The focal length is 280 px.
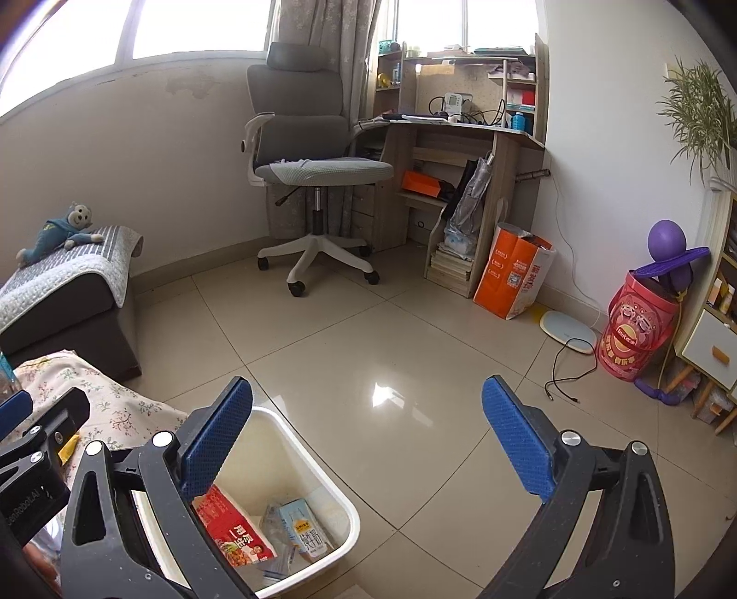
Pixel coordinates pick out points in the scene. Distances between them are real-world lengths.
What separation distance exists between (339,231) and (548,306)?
44.68 inches

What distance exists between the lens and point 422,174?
53.70 inches

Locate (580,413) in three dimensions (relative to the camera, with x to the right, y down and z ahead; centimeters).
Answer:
(61.9, 32.7, 61.3)

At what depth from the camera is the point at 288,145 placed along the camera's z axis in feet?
3.453

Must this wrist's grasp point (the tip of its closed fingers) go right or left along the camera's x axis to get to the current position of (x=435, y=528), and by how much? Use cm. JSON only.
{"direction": "right", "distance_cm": 12.6}

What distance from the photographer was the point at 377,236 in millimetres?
1497

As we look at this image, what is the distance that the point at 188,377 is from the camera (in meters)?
0.673

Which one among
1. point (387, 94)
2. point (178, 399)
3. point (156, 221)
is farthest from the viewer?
point (387, 94)

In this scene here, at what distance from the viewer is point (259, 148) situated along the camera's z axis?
1001 millimetres

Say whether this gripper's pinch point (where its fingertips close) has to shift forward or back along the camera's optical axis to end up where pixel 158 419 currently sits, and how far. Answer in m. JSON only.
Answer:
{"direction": "forward", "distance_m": 0.230}

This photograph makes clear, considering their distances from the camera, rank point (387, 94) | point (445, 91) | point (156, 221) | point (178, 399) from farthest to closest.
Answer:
1. point (387, 94)
2. point (445, 91)
3. point (156, 221)
4. point (178, 399)

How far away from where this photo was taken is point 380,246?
1542 millimetres

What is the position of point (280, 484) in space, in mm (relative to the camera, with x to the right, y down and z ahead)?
(-148, 307, 388)

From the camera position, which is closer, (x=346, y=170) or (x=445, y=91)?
(x=346, y=170)

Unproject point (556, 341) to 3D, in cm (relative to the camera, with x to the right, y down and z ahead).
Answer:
(71.5, 15.4, 91.0)

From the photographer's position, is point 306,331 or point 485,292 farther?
point 485,292

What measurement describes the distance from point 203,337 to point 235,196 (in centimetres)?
74.3

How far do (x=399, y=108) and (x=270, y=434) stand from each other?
5.455 ft

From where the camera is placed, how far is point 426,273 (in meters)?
1.278

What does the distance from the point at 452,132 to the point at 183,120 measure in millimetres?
1226

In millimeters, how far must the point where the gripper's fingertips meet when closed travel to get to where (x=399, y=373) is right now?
668

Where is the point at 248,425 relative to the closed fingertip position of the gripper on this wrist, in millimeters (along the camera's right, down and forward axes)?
(-158, 125, 191)

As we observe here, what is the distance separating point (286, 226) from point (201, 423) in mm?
1433

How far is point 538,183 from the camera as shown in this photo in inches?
39.41

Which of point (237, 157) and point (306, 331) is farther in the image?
point (237, 157)

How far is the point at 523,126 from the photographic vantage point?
36.35 inches

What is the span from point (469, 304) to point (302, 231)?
2.967 ft
